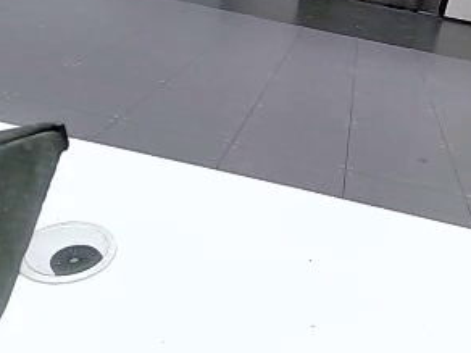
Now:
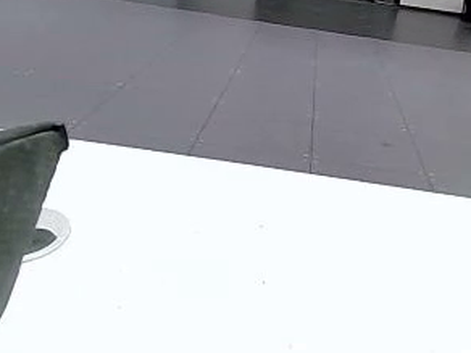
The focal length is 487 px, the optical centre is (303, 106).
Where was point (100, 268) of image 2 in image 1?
[141, 294]
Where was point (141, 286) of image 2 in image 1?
[181, 317]
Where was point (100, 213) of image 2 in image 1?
[144, 233]
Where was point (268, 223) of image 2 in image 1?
[312, 256]
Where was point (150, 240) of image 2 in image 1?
[192, 267]
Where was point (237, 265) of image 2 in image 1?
[280, 302]
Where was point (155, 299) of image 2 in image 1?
[195, 333]
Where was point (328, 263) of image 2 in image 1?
[374, 308]
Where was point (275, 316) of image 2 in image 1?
out of view
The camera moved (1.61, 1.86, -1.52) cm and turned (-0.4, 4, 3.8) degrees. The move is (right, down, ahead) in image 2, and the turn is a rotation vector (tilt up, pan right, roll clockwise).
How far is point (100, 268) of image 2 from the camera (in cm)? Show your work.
Same point in image 1: (141, 294)
Lens distortion: small
With the camera's turn undone = (141, 294) rotated by (0.4, -4, -3.8) degrees = (116, 306)
Parallax in y = 306 - 268 = 38 px
Pixels from centre = 306 - 106 = 200 px
Depth = (focal length × move down - pixels from centre × move ahead) / parallax = (487 × 1.86 - 200 × (-1.52)) / 38 = (905.82 - (-304)) / 38 = 1209.82 / 38 = 31.8 cm
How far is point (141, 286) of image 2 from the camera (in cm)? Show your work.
Same point in image 1: (181, 317)
Lens distortion: small
With the camera's turn undone = (181, 317) rotated by (0.4, -4, -3.8) degrees = (159, 326)
Parallax in y = 326 - 286 = 40 px
Pixels from centre = 326 - 106 = 220 px
Depth = (focal length × move down - pixels from centre × move ahead) / parallax = (487 × 1.86 - 220 × (-1.52)) / 40 = (905.82 - (-334.4)) / 40 = 1240.22 / 40 = 31.0 cm
